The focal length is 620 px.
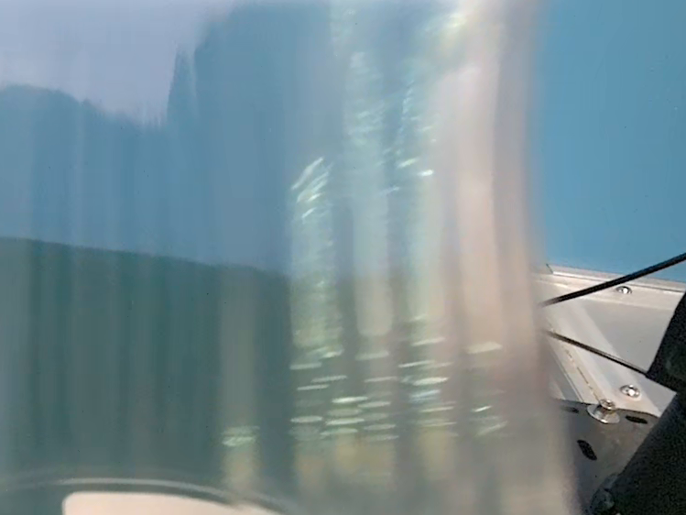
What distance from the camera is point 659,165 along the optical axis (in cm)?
56.5

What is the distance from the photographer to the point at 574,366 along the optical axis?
1.470ft

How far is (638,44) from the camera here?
533mm

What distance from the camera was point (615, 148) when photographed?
558mm

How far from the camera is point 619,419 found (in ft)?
1.323

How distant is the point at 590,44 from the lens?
53.0 cm
